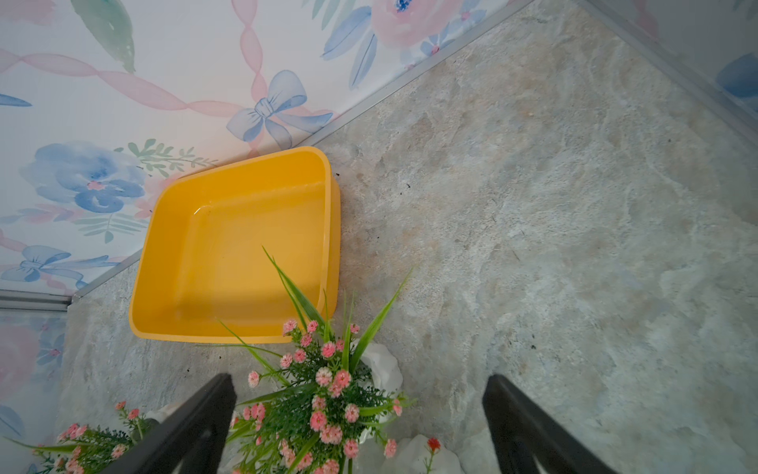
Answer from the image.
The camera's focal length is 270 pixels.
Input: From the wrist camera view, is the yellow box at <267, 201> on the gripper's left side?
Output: Yes.
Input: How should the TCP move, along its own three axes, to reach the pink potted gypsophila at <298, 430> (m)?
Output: 0.049 m to the left; 0.123 m down; 0.056 m forward.
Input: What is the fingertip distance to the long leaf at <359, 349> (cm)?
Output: 14.0 cm.
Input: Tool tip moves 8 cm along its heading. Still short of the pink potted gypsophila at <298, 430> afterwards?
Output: No.
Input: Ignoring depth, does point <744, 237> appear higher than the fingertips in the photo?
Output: Yes.
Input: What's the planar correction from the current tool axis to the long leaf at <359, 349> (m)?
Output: 0.004 m to the left; 0.095 m down.
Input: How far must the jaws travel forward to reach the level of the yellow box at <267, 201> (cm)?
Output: 39.7 cm.
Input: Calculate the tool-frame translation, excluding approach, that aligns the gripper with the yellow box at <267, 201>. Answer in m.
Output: 0.178 m to the left; 0.075 m down.
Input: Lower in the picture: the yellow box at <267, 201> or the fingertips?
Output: The fingertips.
